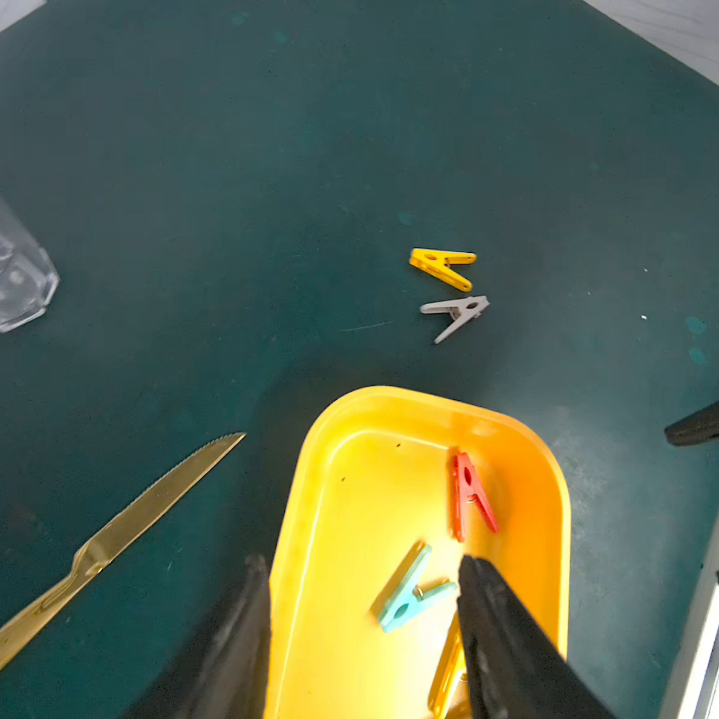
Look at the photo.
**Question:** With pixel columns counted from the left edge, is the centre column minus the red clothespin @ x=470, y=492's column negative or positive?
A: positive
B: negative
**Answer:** B

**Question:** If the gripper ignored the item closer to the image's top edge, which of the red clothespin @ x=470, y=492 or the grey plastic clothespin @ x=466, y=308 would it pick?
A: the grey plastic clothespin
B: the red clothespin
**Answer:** B

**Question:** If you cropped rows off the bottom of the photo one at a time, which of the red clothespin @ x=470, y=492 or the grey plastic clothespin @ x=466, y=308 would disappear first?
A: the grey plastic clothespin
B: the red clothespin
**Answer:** B

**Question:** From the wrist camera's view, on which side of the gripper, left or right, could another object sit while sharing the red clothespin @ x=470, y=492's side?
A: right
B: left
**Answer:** A

